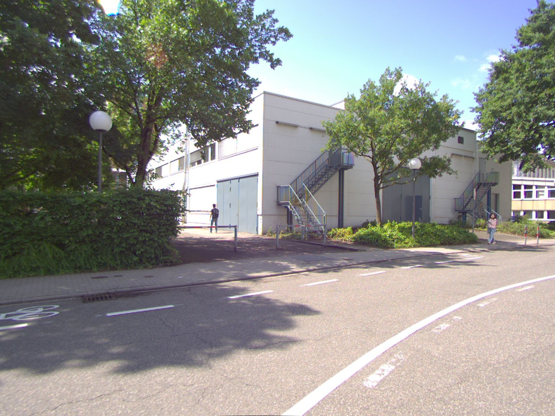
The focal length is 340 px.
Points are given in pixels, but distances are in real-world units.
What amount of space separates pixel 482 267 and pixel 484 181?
1011 inches

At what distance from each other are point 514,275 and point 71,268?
417 inches

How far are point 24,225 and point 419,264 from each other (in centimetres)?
1022

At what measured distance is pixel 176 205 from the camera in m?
9.21

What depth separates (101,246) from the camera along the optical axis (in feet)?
27.1

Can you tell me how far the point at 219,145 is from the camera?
24.7m

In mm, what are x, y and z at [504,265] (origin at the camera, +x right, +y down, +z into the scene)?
(6456, 1587, 10074)

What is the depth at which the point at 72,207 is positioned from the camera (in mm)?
7871

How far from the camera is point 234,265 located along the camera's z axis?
891cm

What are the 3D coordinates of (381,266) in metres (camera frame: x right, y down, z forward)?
(2.85, 1.56, 9.59)

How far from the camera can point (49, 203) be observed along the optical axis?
7.72 meters

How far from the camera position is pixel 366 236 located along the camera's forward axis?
15.3 m

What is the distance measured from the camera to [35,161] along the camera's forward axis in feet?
37.2

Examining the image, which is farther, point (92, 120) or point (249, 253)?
point (249, 253)

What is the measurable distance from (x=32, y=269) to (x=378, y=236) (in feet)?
41.2

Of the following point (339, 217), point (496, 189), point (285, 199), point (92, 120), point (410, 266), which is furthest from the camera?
point (496, 189)

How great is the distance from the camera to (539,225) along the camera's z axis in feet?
77.0

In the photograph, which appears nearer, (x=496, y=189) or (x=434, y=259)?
(x=434, y=259)

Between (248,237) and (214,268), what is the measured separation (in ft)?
26.8

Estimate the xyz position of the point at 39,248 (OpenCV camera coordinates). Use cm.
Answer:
(-545, 90, 755)

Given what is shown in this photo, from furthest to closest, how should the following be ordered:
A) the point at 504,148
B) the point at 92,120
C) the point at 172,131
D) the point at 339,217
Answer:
the point at 504,148, the point at 339,217, the point at 172,131, the point at 92,120

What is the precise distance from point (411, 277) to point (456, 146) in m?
26.5

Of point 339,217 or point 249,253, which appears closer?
point 249,253
